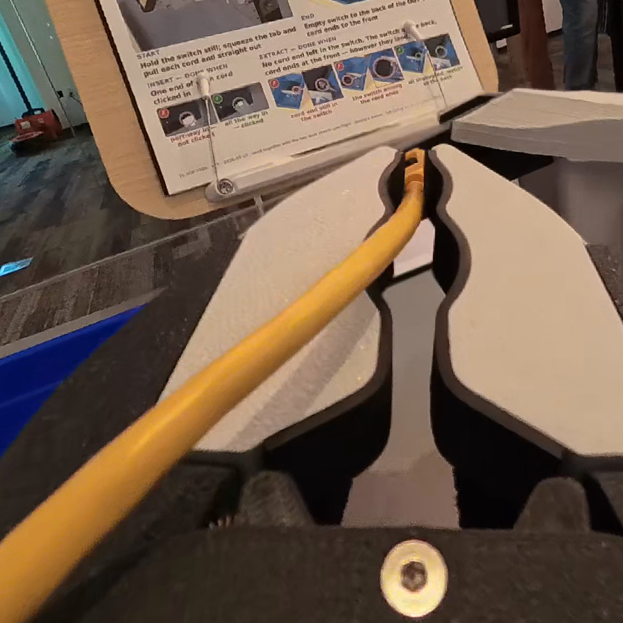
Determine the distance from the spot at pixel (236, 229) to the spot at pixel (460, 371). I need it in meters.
2.726
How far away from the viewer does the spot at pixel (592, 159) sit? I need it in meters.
0.138
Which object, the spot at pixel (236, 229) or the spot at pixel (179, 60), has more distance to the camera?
spot at pixel (236, 229)
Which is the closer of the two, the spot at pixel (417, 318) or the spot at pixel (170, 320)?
spot at pixel (170, 320)
